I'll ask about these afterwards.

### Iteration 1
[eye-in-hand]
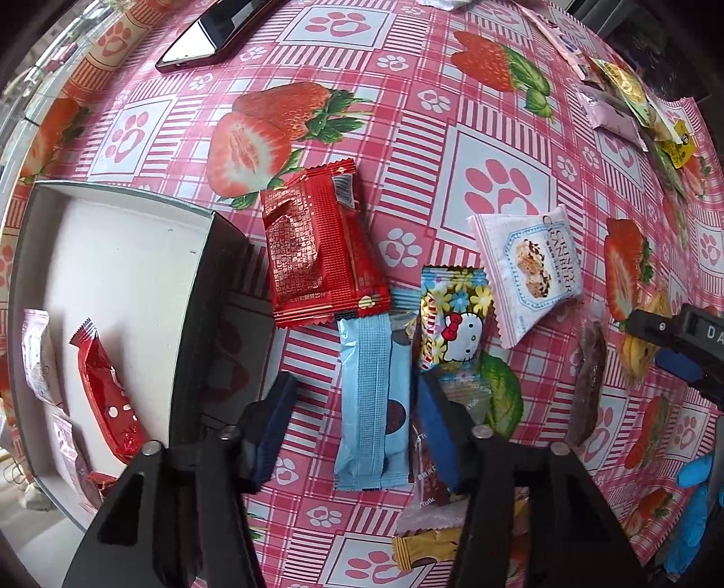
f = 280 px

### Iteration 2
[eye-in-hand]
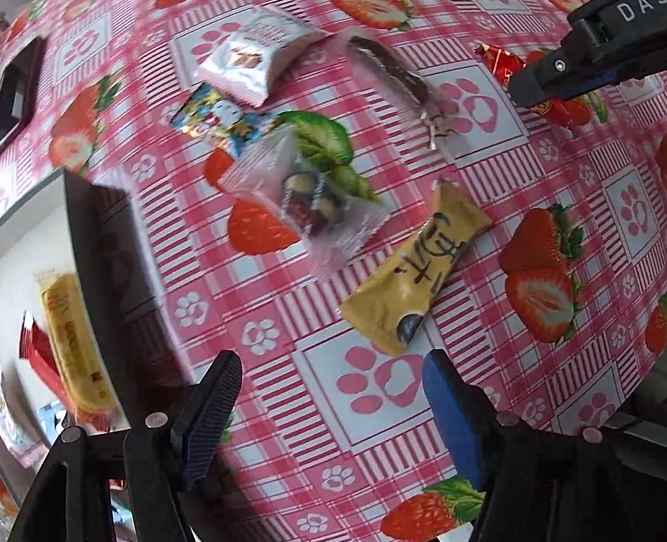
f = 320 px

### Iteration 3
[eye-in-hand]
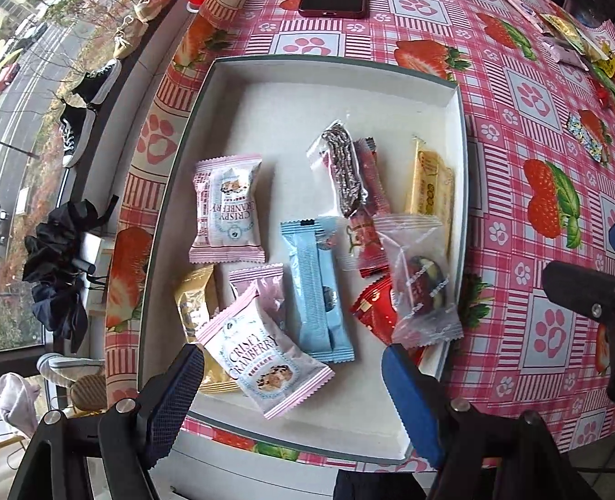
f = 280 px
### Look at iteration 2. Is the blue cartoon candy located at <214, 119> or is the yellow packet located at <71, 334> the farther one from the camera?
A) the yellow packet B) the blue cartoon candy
B)

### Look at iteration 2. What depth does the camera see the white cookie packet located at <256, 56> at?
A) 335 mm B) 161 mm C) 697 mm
B)

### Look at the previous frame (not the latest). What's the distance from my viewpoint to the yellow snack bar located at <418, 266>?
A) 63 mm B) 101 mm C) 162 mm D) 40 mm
C)

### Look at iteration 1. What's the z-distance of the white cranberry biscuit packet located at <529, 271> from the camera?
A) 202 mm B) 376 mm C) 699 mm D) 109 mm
D)

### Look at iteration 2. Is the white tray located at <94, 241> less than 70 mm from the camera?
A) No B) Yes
A)

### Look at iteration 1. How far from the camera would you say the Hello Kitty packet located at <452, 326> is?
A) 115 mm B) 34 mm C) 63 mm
A)

